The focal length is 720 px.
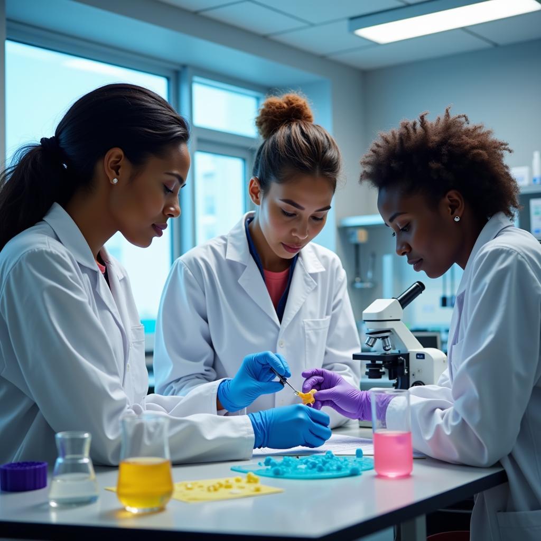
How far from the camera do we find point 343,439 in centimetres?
182

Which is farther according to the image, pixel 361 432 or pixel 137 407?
pixel 361 432

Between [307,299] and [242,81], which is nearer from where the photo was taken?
[307,299]

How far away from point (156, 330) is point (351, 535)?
134 centimetres

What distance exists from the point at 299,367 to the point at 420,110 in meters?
3.37

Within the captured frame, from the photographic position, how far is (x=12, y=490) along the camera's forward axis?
1283mm

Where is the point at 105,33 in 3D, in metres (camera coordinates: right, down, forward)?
(-0.91, -1.31, 3.96)

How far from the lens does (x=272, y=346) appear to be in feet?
7.43

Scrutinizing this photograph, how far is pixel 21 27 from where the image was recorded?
12.4ft

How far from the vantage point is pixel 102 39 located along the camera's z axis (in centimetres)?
408

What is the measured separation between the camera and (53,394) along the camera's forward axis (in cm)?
137

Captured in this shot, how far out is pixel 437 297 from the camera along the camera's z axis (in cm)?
500

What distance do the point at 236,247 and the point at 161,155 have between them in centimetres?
71

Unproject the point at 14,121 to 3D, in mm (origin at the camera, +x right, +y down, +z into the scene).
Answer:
(-1327, -774, 3729)

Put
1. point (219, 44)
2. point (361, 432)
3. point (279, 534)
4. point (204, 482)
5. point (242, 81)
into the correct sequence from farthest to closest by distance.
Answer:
1. point (242, 81)
2. point (219, 44)
3. point (361, 432)
4. point (204, 482)
5. point (279, 534)

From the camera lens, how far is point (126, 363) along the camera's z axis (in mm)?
1688

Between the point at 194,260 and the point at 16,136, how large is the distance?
6.27 ft

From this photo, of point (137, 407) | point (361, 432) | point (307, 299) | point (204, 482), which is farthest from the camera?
point (307, 299)

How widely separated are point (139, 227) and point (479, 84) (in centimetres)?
381

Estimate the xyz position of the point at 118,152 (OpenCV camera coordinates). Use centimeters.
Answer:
(-35, -27, 164)

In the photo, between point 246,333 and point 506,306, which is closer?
point 506,306

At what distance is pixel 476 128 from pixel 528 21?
9.85 feet

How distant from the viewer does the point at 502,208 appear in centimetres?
167
